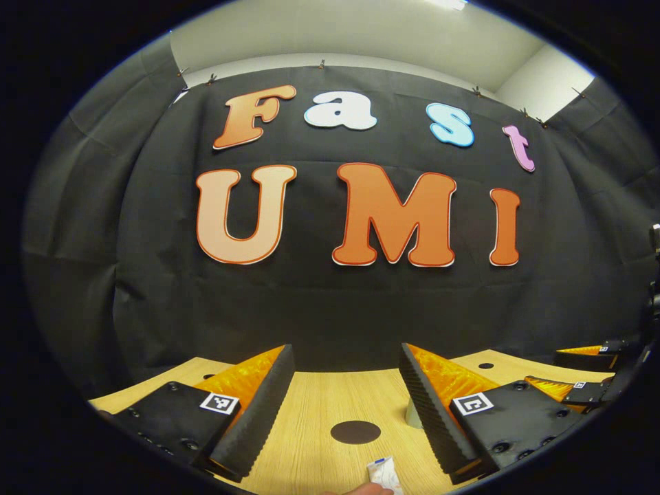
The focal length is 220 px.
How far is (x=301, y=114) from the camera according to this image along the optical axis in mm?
577

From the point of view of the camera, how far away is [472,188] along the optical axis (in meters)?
0.583

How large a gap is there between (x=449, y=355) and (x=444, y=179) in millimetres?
688

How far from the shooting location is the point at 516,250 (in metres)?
0.591

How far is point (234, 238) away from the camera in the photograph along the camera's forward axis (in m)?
0.584

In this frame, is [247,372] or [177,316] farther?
[177,316]

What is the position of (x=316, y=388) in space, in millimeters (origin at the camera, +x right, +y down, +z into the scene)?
(-45, 437, 488)

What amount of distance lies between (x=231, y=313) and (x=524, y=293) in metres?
1.072

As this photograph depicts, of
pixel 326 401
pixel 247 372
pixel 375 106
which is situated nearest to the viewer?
pixel 247 372

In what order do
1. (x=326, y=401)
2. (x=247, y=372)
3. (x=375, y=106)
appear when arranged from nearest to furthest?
(x=247, y=372) < (x=326, y=401) < (x=375, y=106)

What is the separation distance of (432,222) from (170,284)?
870 millimetres

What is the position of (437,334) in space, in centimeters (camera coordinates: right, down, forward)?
(34.9, 32.4, 60.6)

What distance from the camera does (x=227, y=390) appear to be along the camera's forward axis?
0.073m

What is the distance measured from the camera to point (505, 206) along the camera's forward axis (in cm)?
58.4

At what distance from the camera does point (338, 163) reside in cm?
58.0

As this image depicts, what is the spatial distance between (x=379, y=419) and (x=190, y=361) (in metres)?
0.630

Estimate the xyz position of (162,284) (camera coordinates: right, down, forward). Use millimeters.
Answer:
(-580, 136, 584)

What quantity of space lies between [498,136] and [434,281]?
0.723 meters

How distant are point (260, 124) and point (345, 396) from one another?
92.9 centimetres

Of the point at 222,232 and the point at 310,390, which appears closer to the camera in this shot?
the point at 310,390

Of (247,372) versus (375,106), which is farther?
(375,106)

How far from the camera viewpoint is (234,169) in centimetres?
58.1

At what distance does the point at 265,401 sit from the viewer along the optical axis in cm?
7.3
